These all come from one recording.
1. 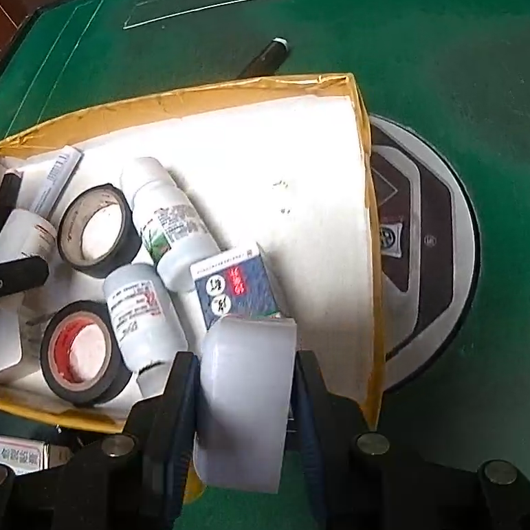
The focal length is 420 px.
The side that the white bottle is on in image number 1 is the left.
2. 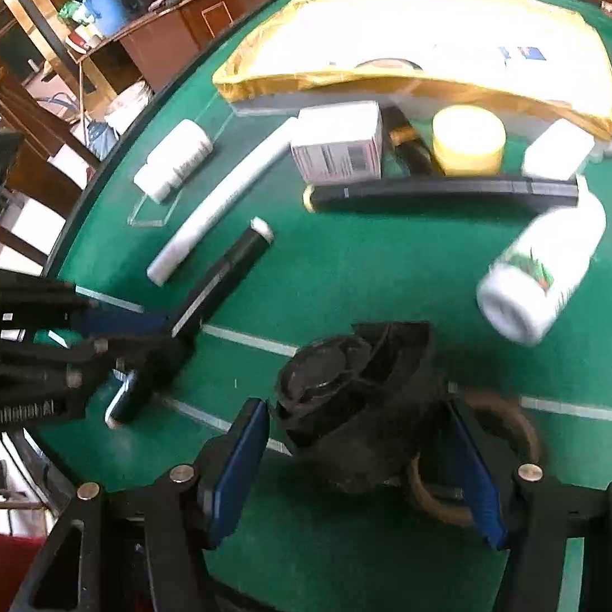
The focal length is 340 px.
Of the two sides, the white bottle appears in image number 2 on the right.
